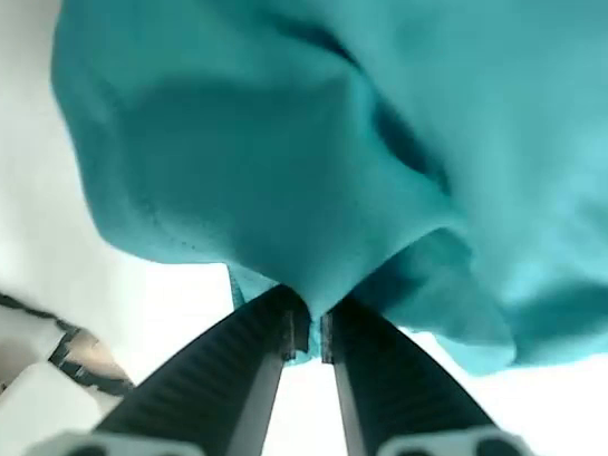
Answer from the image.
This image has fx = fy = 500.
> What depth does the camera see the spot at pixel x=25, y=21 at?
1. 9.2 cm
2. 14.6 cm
2.
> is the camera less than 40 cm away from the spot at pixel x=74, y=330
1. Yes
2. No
1.
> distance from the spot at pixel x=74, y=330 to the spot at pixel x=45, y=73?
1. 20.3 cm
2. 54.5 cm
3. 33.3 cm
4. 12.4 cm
4.
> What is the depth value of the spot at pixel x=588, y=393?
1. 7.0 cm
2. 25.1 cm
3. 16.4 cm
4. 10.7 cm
3.
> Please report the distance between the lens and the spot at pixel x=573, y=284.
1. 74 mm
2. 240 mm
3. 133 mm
3.
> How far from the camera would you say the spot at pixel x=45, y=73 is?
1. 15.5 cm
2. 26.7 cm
1.
